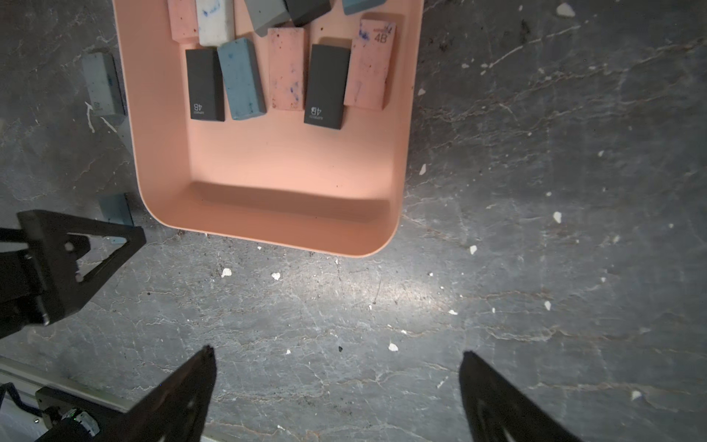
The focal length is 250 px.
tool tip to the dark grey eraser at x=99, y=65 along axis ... 6.9 inches
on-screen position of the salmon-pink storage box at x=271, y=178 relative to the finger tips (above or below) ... above
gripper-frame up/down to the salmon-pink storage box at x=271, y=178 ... 1.1 inches up
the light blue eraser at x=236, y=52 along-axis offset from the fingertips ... 5.5 inches
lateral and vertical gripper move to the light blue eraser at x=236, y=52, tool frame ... 2.9 inches to the left / 4.3 inches up
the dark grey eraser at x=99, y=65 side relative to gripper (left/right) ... left
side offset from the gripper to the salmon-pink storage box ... 2.3 inches to the left
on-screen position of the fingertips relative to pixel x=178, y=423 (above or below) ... above
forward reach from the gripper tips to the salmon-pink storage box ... 5.1 inches
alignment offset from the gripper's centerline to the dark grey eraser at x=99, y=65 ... 8.0 inches to the left / 4.1 inches up
